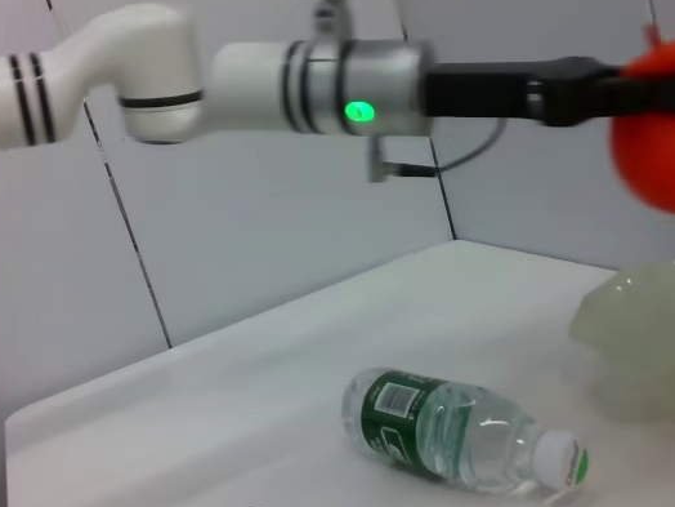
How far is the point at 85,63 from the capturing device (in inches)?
18.68

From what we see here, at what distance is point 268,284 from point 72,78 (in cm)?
53.4

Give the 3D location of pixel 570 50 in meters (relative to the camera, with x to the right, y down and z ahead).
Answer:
(0.220, -0.191, 0.739)

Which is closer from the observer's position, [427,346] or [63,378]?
[427,346]

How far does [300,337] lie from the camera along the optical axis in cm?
84.8

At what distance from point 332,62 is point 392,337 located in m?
0.367

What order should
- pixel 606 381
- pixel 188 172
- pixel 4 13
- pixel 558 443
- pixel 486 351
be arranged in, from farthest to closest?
pixel 188 172
pixel 4 13
pixel 486 351
pixel 606 381
pixel 558 443

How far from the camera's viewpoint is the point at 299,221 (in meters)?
0.981

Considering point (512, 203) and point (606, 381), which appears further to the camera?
point (512, 203)

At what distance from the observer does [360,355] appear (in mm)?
756

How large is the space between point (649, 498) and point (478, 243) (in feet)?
1.923

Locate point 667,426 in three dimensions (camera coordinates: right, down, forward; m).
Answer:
(0.213, 0.111, 0.508)

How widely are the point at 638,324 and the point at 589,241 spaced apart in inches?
8.97

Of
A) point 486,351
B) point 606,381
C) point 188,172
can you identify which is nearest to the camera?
point 606,381

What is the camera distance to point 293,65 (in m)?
0.484

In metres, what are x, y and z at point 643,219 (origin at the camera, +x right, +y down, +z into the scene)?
(0.285, -0.031, 0.732)

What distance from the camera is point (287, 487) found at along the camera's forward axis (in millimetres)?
558

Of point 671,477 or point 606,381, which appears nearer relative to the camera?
point 671,477

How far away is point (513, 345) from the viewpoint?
0.687 metres

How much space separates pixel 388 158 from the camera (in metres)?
1.009

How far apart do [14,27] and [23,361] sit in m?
0.365

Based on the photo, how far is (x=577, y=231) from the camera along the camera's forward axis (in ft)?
2.698

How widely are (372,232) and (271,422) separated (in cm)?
40.7
